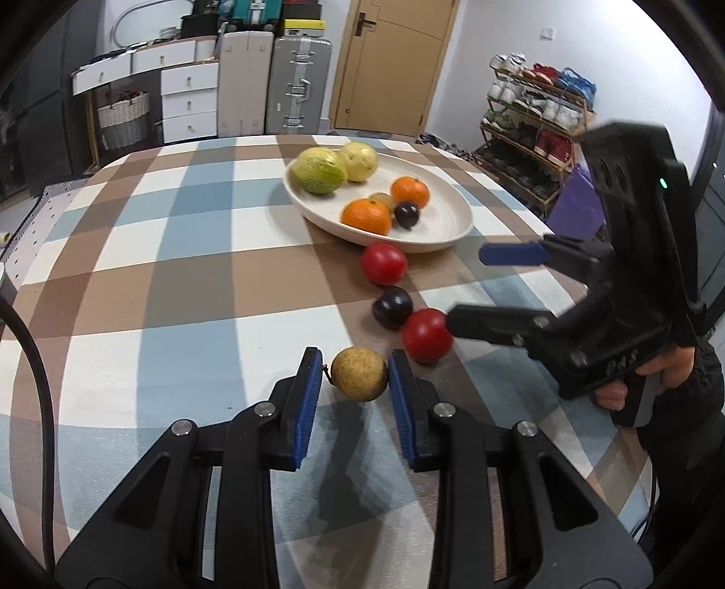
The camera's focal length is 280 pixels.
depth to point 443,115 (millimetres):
2308
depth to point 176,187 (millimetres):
280
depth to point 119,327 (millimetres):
148
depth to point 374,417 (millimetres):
154
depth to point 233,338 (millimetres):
172
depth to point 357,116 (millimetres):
2215
